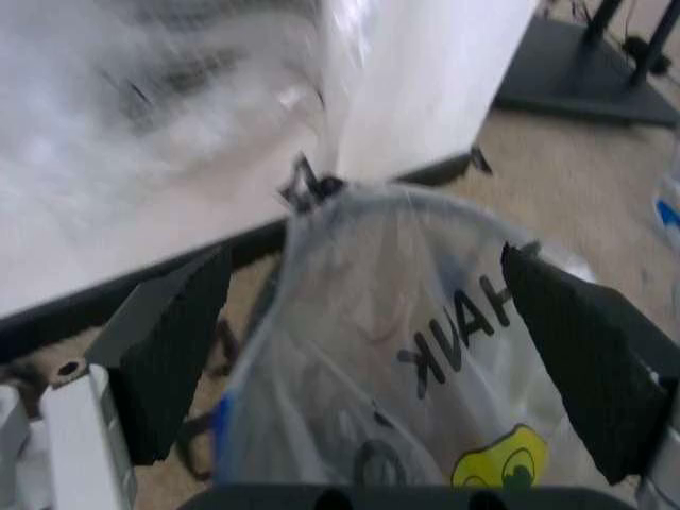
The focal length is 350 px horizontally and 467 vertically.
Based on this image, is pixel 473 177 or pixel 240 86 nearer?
pixel 240 86

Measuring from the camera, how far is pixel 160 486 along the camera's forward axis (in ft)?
1.122

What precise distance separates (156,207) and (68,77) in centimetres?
15.4

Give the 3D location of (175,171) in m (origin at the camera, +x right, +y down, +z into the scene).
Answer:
(-0.135, -0.052, 0.281)

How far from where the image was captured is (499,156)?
811 mm

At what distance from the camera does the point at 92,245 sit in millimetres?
338

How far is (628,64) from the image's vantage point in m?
1.117

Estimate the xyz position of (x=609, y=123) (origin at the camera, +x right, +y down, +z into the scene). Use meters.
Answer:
(0.831, -0.306, 1.064)

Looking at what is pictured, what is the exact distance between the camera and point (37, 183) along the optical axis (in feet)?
0.708

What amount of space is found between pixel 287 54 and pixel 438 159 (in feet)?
1.346

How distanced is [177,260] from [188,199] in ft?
0.238

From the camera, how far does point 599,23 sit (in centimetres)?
108.4

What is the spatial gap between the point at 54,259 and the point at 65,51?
18.7 centimetres

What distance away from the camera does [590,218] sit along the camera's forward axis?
773 millimetres

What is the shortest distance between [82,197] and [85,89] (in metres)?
0.054

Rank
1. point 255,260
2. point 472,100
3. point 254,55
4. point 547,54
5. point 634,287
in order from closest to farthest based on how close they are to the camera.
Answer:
1. point 254,55
2. point 255,260
3. point 472,100
4. point 634,287
5. point 547,54

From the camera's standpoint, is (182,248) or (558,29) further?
(558,29)

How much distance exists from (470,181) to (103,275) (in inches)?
25.91

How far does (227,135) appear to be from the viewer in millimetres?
308

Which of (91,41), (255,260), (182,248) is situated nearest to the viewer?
(91,41)

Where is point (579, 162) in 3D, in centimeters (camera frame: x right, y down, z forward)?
(62.2, -18.3, 89.6)

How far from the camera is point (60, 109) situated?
8.36 inches

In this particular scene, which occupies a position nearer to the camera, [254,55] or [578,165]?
[254,55]
